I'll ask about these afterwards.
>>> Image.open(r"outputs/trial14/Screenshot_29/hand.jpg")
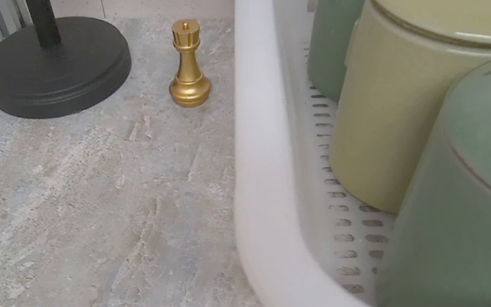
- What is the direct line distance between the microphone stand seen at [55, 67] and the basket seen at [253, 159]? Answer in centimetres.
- Approx. 26.1 cm
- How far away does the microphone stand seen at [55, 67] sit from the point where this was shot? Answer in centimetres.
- Approx. 31.2 cm
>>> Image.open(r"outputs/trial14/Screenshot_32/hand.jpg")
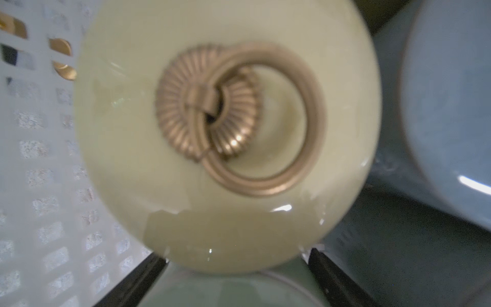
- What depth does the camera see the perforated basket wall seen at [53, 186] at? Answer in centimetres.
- Approx. 14.2 cm
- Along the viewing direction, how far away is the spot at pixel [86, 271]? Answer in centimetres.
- Approx. 14.9 cm
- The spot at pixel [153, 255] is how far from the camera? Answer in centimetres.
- Approx. 8.6 cm
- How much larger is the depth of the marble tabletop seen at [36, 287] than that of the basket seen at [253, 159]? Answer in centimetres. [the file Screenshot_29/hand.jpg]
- Approx. 9.0 cm
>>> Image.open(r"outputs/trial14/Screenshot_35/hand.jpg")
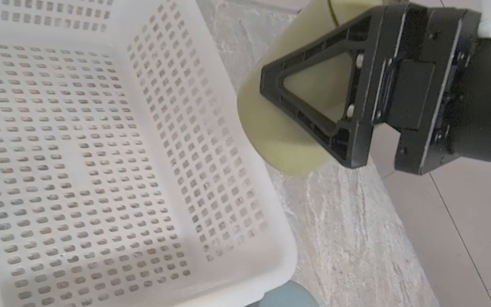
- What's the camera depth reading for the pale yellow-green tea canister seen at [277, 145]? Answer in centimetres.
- Approx. 29.9 cm
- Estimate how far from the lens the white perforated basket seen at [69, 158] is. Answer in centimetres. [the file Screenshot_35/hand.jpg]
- Approx. 38.8 cm
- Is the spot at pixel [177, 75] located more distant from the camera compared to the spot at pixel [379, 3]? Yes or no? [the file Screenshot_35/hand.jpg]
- Yes
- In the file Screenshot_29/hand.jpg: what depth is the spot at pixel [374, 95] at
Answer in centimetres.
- Approx. 19.9 cm
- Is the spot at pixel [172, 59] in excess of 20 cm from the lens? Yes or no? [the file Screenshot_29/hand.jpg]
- Yes
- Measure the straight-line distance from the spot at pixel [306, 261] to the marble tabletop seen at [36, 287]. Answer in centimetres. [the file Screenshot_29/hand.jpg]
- Approx. 16.7 cm
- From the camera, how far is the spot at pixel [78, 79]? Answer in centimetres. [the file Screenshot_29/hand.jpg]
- Approx. 30.1 cm
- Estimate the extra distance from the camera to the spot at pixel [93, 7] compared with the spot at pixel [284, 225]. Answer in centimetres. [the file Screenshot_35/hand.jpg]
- Approx. 8.9 cm
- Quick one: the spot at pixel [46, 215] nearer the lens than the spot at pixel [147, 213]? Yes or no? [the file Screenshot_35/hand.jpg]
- Yes
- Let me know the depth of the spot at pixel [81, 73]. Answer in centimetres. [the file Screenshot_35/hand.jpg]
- Approx. 44.8 cm
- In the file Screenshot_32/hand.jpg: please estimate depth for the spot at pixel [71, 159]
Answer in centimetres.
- Approx. 13.8 cm
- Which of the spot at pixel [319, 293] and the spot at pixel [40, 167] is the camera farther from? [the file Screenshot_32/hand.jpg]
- The spot at pixel [40, 167]
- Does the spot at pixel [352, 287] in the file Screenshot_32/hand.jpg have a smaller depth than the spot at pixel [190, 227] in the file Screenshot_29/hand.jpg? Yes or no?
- Yes
